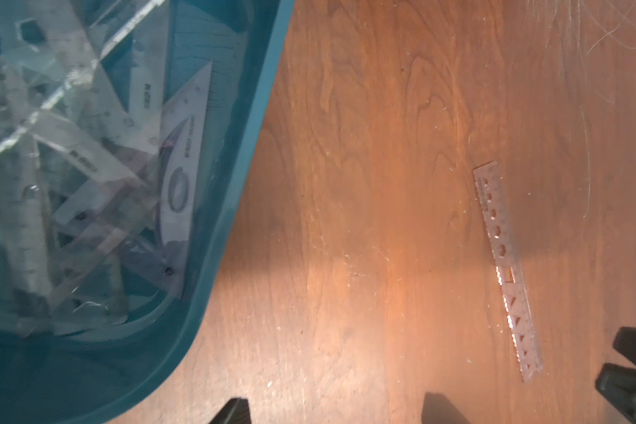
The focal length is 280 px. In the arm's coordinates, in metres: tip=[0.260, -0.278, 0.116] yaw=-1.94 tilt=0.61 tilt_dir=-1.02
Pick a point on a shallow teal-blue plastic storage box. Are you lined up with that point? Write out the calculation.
Shallow teal-blue plastic storage box: pixel (76, 390)
Spot straight below the gripper: (281, 323)
Gap right in the picture: about -0.093 m
Gap up in the picture: about -0.005 m
Picture right, in the arm's axes = (cos(yaw), sin(yaw)) = (cos(-1.94), sin(-1.94)) = (-0.361, -0.933)
Picture up, in the arm's axes = (-sin(yaw), cos(yaw)) = (0.933, -0.361)
Move = gap right * picture right + gap up * picture up = -0.093 * (-0.361, -0.933) + (-0.005) * (0.933, -0.361) = (0.029, 0.089) m
Goal = tip + move = (0.260, -0.278) + (0.029, 0.089) = (0.289, -0.189) m
Distance to move = sqrt(0.029^2 + 0.089^2) = 0.094 m
Lined up (within 0.02 m)? 0.094 >= 0.02, so no
